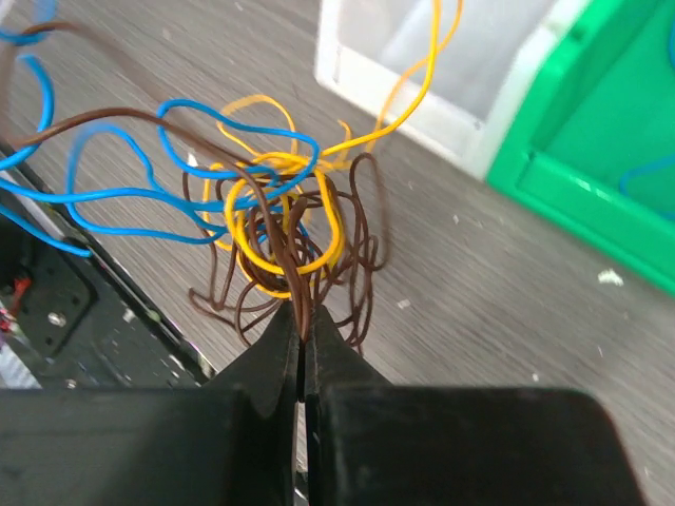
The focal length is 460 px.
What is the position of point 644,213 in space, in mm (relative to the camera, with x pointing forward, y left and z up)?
(199, -130, 17)

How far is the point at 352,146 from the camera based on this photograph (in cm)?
29.5

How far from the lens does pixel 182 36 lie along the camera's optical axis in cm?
36.5

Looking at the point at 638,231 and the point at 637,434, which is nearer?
the point at 638,231

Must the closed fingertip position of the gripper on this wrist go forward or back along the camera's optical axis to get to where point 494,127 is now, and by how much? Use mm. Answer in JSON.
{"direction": "forward", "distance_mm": 69}

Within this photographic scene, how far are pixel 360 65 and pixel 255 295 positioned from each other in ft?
0.515

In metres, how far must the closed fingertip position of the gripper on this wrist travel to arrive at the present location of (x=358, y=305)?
0.132

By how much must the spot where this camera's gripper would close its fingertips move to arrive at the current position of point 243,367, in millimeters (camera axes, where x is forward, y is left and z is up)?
(-58, 7, -3)

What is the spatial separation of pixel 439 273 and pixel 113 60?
0.336m

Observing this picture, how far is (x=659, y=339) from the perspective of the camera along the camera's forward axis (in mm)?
228

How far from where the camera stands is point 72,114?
39.5cm

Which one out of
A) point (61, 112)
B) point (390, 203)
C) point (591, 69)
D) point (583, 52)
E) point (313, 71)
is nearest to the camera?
point (583, 52)

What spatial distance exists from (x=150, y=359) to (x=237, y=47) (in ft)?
0.797

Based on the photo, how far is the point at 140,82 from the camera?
1.222 feet

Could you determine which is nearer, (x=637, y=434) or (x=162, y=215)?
(x=637, y=434)

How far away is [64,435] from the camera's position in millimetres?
31

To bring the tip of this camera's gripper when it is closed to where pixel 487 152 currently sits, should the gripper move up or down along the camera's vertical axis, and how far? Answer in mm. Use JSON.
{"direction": "up", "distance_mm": 69}

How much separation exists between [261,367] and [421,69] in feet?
0.828

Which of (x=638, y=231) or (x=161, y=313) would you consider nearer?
(x=638, y=231)

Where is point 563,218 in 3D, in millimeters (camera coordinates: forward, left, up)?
(219, -106, 16)

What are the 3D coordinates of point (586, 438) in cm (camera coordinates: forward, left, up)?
(3.3, -1.7, -1.3)

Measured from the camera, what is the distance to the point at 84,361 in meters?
0.339

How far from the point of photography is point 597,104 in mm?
253

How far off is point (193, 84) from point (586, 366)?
327mm

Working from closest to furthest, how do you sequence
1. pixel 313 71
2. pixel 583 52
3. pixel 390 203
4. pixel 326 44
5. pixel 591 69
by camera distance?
1. pixel 583 52
2. pixel 591 69
3. pixel 326 44
4. pixel 390 203
5. pixel 313 71

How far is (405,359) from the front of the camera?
0.265 m

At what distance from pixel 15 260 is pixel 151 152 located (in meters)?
0.142
